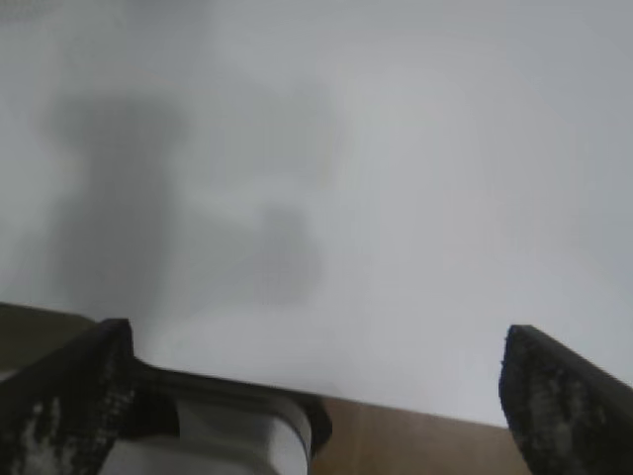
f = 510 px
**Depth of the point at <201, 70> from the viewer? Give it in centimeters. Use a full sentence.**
The estimated depth of the point at <201, 70> from the camera is 33.1cm.

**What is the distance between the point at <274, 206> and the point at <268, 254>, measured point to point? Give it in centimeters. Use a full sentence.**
The actual distance between the point at <274, 206> and the point at <268, 254> is close to 3.1cm.

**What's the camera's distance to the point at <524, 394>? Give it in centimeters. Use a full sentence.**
Along the camera's viewing axis, the point at <524, 394> is 11.1cm out.

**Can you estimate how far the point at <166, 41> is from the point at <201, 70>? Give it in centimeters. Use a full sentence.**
The distance of the point at <201, 70> from the point at <166, 41> is about 3.1cm.

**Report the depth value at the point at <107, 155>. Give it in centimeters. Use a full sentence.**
The point at <107, 155> is at a depth of 32.8cm.

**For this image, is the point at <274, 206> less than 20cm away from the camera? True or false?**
False

